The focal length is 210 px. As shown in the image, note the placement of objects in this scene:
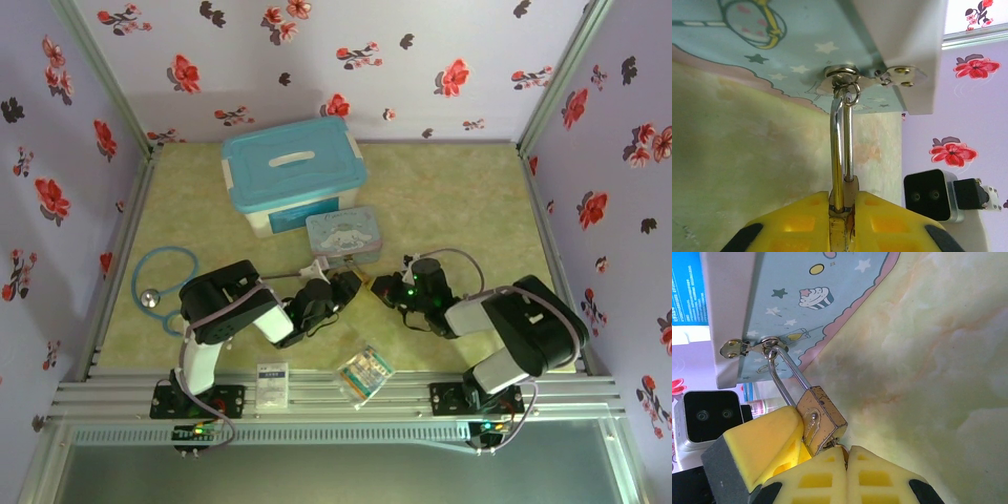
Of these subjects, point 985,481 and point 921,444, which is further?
point 921,444

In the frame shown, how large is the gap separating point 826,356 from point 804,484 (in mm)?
104

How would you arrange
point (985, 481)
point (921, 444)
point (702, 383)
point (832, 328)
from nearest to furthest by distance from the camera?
point (985, 481) → point (921, 444) → point (832, 328) → point (702, 383)

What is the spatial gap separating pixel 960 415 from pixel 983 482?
0.078 feet

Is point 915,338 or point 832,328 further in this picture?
point 832,328

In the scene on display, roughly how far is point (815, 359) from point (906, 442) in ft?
0.347

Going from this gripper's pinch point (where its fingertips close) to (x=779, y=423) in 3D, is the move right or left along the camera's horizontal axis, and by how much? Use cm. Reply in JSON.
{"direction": "left", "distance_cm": 3.2}

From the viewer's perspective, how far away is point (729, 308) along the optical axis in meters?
0.087

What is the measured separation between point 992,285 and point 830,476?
0.080 meters

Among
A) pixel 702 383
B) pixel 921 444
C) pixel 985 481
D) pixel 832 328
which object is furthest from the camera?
pixel 702 383

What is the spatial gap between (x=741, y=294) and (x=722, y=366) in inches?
2.79

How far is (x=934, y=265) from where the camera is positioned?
0.250 feet

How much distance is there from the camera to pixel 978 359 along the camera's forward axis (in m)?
0.067

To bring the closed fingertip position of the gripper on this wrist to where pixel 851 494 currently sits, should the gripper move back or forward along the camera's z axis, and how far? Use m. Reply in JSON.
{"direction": "back", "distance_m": 0.036}

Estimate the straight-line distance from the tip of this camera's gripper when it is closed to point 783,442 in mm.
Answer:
30

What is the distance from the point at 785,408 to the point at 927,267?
90 millimetres

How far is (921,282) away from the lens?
8.2 cm

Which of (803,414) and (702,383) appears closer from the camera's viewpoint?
(803,414)

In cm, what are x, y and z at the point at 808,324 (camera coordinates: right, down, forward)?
(-1.9, -3.2, 12.0)

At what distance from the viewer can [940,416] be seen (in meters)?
0.081

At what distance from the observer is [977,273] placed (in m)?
0.065

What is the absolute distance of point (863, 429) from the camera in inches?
4.97

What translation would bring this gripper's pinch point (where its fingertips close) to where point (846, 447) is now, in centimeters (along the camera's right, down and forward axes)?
(0.1, 1.2, 5.0)

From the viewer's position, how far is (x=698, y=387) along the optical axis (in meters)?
0.651

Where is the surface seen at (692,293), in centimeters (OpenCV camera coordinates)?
(-17.3, -9.9, 23.5)

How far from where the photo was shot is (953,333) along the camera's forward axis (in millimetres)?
73

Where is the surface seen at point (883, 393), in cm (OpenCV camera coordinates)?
(2.2, 0.8, 10.8)
